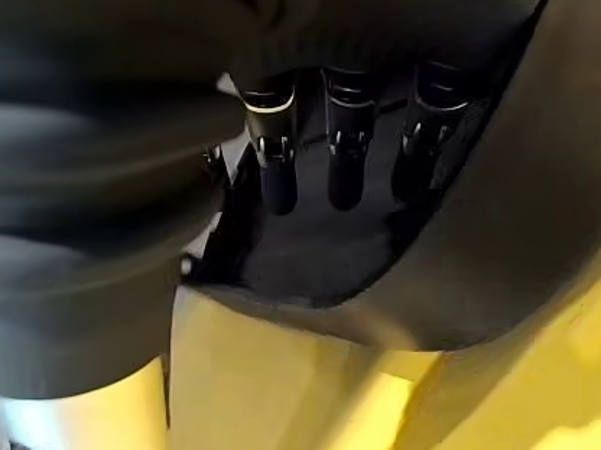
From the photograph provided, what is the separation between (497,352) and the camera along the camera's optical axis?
0.14m

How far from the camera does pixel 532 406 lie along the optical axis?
0.404 feet

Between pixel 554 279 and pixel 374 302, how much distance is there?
0.05 meters

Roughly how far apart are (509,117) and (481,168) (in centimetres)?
1.1

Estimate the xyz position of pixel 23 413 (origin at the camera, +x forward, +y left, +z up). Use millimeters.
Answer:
(70, 42, -29)

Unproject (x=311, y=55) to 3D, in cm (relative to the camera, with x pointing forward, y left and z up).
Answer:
(8.6, -0.2, 3.0)

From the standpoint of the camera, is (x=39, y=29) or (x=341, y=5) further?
(x=341, y=5)

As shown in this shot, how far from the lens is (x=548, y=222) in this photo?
0.358ft

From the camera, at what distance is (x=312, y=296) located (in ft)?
0.61

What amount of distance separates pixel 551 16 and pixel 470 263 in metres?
0.05

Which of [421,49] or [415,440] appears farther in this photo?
[415,440]

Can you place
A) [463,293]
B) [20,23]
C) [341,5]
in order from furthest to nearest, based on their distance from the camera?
[463,293] > [341,5] > [20,23]

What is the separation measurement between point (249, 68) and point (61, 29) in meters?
0.04

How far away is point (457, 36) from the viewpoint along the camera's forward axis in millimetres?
85

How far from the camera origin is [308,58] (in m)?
0.09

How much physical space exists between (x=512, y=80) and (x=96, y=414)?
0.10 metres

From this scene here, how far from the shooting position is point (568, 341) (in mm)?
124

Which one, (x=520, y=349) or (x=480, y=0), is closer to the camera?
(x=480, y=0)

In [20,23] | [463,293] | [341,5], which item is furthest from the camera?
[463,293]

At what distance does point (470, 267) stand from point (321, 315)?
44 millimetres

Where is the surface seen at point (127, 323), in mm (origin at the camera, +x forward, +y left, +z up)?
(63, 24, -14)

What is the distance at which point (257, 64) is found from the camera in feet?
0.27

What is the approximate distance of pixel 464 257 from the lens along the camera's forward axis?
10.7cm
